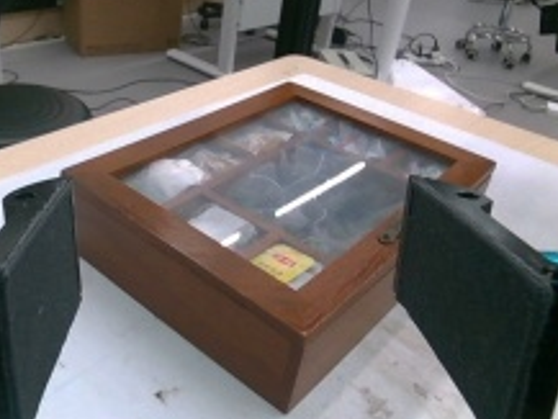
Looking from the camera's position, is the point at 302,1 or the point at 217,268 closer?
the point at 217,268

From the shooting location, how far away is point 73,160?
0.485 metres

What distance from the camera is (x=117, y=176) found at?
359mm

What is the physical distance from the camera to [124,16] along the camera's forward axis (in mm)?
2534

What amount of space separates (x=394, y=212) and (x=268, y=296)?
0.454ft

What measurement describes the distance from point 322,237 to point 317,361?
0.270 feet

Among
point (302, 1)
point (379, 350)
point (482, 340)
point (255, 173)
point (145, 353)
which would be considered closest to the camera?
point (482, 340)

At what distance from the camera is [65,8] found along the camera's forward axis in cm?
252.2

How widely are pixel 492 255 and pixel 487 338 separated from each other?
0.040 ft

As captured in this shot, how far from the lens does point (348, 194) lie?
39.5cm

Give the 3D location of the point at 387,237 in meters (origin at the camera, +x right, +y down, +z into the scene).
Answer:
(0.061, 0.017, 0.340)

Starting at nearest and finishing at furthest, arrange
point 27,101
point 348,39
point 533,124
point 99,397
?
1. point 99,397
2. point 27,101
3. point 533,124
4. point 348,39

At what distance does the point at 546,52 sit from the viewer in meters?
3.636

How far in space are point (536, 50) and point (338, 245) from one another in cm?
373.8

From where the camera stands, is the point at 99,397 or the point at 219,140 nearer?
the point at 99,397

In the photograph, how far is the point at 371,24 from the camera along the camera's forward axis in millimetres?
3300

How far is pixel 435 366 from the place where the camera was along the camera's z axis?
1.131 feet

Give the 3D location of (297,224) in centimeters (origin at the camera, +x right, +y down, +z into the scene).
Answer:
(1.0, 1.0, 35.3)

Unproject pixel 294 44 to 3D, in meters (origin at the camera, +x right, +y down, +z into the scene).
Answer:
(0.037, -0.463, 1.594)

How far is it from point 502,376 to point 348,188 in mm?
322

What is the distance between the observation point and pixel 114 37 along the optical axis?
8.383 ft

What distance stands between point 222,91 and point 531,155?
35.3 centimetres

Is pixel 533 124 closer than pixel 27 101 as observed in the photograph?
No
